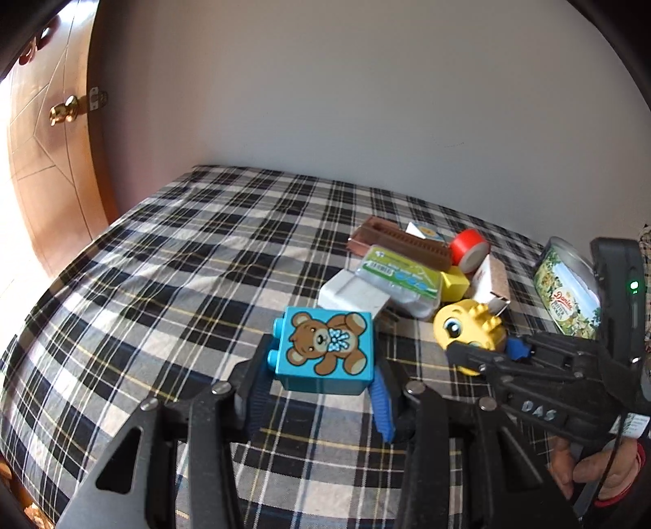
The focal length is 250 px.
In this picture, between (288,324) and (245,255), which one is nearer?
(288,324)

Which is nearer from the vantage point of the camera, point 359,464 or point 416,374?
point 359,464

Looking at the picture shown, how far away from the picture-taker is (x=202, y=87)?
340 millimetres

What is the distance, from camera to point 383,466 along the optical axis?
0.367 feet

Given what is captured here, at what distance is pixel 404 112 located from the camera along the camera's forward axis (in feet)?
1.10

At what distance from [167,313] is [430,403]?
19.1 cm

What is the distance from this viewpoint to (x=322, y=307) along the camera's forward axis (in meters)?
0.20

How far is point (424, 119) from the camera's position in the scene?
13.26 inches

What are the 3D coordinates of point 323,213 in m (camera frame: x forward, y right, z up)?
(0.324, 0.007, 0.087)

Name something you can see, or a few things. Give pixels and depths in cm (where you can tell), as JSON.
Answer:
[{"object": "brass knob", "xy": [63, 110]}, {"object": "plaid cloth", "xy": [163, 285], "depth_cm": 19.4}]

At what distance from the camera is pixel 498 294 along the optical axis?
0.18 metres

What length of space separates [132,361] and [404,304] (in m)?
0.22

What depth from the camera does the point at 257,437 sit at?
119 mm

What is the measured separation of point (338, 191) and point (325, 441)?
0.36 meters

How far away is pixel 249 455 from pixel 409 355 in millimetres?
133

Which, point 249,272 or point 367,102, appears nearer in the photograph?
point 249,272

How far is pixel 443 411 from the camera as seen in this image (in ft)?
0.20

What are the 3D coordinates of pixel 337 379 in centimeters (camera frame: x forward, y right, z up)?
(8.5, 0.7, -3.7)
